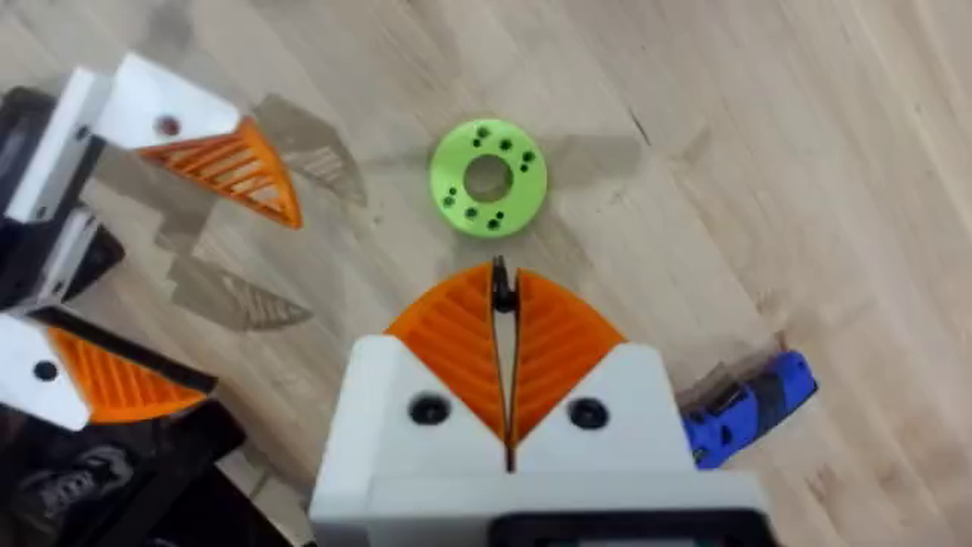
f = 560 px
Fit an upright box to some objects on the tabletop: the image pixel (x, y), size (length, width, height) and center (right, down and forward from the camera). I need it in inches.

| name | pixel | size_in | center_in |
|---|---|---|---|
| green round plastic disc | [470, 140] | [3.4, 3.4, 0.8] | [0.0, -2.9, 16.7] |
| blue power screwdriver | [741, 414] | [4.6, 1.7, 1.6] | [8.6, 4.3, 18.6] |

